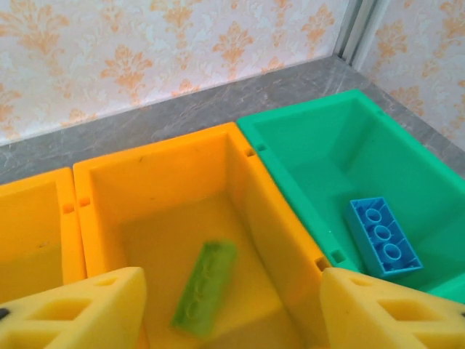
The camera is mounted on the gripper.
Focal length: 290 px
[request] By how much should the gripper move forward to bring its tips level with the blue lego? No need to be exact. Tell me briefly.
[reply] 0.11m in the pointing direction.
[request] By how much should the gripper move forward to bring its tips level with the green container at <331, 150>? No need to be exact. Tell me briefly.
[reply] 0.20m in the pointing direction.
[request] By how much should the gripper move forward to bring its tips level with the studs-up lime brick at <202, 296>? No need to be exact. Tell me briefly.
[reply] 0.08m in the pointing direction.
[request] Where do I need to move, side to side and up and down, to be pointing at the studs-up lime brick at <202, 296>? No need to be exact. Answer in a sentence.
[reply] Adjust 0.02m left and 0.10m down.
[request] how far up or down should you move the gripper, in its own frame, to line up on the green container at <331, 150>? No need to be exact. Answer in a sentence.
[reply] Move the gripper 0.03m down.
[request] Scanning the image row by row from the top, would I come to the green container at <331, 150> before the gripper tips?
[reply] Yes.
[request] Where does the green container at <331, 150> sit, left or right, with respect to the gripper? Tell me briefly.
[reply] Looks like right.
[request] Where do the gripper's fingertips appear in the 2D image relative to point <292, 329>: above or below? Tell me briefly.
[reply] In the 2D image, the gripper's fingertips are above point <292, 329>.
